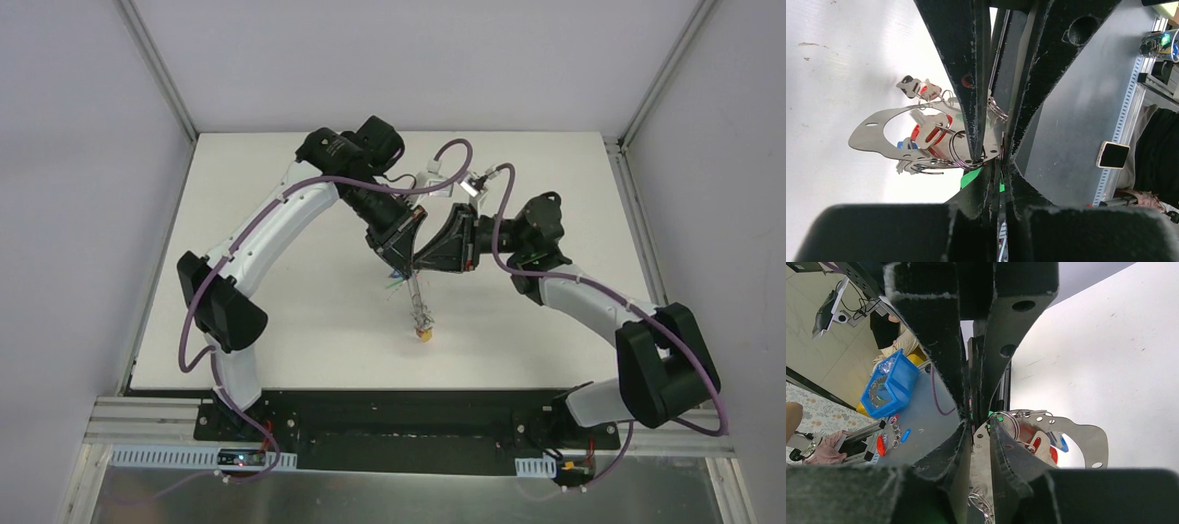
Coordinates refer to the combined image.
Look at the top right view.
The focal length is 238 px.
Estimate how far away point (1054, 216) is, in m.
0.033
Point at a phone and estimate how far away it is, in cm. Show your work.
Location: (1113, 154)
Edges: (1109, 168), (1115, 143)
Apparent size = sqrt((1115 - 1109)^2 + (168 - 143)^2) = 26 px
Physical size ≈ 8.0 cm
Distance = focal length * physical size / apparent size = 238 * 8.0 / 26 = 73.2 cm
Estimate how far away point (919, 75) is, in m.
0.343
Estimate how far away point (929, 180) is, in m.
0.395
